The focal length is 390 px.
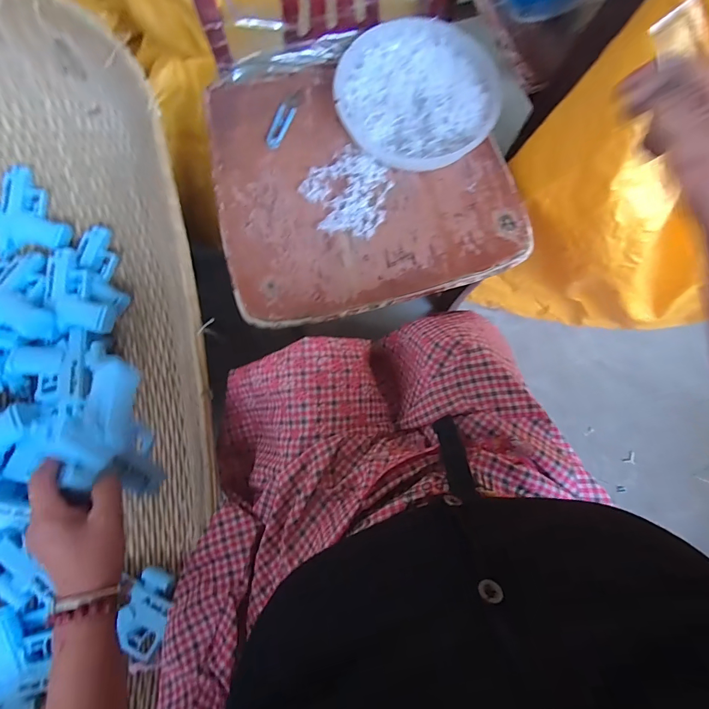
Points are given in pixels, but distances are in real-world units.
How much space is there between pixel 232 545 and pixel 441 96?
0.643 meters

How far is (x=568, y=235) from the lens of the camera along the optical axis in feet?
1.849

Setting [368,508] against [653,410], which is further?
[653,410]

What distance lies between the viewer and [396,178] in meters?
0.556

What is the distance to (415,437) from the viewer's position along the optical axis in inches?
18.75

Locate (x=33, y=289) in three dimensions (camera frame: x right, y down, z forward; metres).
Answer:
(-0.491, -0.100, 0.597)

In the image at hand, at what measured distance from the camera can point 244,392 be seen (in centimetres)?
50.5

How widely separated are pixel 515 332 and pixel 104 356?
2.786ft

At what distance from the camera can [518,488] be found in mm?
407

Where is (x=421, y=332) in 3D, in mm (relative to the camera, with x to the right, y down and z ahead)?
(85, -28, 500)

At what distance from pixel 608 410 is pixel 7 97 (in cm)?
129.5

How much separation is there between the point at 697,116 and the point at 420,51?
41.4 cm

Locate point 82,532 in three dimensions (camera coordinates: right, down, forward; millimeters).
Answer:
(-235, 154, 337)

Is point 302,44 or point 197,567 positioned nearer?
point 197,567

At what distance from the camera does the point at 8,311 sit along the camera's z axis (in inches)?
22.70

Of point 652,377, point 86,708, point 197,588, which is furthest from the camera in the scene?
point 652,377

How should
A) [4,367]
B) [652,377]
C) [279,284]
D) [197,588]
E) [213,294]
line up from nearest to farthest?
1. [197,588]
2. [279,284]
3. [4,367]
4. [213,294]
5. [652,377]

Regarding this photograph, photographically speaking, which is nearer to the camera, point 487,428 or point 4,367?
point 487,428

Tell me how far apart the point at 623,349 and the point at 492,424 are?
0.672 m

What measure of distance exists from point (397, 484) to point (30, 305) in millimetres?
601

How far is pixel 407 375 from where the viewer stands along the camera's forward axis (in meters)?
0.517

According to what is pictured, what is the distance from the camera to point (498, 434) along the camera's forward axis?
1.379 ft

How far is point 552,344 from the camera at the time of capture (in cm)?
93.1
